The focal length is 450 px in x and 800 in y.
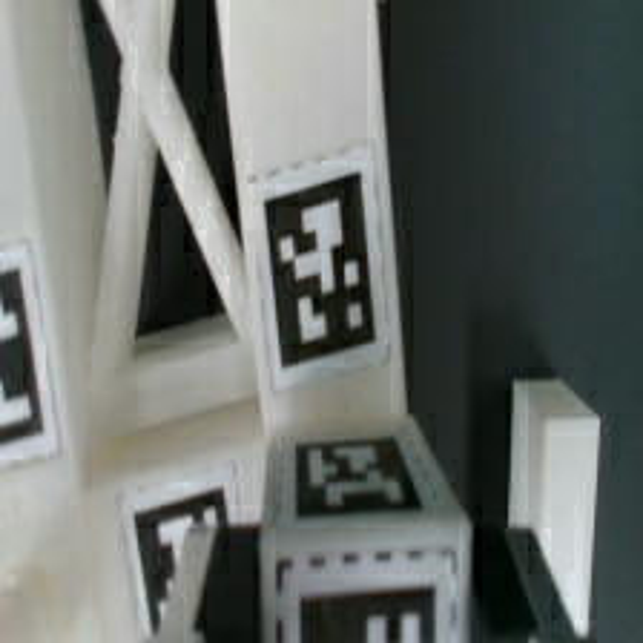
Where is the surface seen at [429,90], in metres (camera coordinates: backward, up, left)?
(-0.186, 0.052, -0.042)

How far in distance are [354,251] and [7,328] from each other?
0.071m

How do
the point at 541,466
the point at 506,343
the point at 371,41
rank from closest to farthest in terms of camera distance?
the point at 371,41
the point at 541,466
the point at 506,343

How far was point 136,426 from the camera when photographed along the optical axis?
103 millimetres

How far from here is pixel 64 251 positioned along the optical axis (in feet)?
0.322

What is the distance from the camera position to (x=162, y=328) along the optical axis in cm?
19.6

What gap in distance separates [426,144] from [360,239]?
0.106m

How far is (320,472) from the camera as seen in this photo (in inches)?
2.97

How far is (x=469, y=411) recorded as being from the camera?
0.658 feet

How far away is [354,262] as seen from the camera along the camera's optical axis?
0.093m

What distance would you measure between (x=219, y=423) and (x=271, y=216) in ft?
0.095

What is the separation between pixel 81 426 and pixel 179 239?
0.326ft

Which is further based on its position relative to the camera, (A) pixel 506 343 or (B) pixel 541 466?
(A) pixel 506 343

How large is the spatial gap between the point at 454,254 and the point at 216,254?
0.403ft

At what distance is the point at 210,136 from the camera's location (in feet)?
0.613

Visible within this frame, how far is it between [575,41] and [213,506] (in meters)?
0.174

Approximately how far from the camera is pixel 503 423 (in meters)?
0.201

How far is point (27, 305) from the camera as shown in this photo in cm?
9.2

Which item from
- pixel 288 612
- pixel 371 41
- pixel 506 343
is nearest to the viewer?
pixel 288 612

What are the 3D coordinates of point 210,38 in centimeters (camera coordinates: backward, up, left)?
(-18.3, 6.3, 4.6)

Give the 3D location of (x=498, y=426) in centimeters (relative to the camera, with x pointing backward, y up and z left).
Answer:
(-20.1, -2.7, -7.6)

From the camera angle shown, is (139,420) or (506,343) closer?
(139,420)

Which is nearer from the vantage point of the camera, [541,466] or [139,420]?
[139,420]
